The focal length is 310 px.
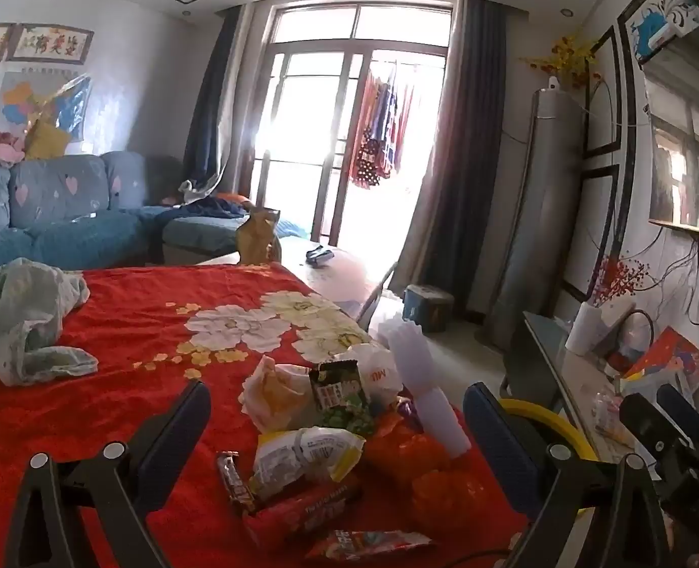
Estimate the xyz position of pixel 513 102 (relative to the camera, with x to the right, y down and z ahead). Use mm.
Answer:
(1176, -1309, 1720)

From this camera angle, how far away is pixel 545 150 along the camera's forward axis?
4.950 ft

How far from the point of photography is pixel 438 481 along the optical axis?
0.653 feet

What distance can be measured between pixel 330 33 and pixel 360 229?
6.525 feet

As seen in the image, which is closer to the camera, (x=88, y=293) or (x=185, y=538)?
(x=185, y=538)

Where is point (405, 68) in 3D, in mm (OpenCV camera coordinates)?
(571, -2131, 2488)

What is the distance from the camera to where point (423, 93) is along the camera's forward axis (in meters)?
2.520

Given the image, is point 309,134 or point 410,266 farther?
point 309,134

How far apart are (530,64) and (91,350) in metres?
2.751

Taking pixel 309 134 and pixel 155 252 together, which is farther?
pixel 309 134

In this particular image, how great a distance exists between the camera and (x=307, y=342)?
17.72 inches

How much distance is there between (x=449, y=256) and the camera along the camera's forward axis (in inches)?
82.21

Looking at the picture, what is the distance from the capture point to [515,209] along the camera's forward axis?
192.2cm

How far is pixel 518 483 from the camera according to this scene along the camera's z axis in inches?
2.48

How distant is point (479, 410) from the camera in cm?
9.6

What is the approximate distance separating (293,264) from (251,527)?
1279 mm

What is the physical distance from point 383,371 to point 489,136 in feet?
6.915

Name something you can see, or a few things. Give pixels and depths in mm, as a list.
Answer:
- brown bar wrapper (235, 481): 196 mm
- red cloth (138, 331): 375 mm
- red packet (368, 545): 160 mm
- orange bag (424, 466): 213 mm
- yellow-white bag (308, 455): 201 mm
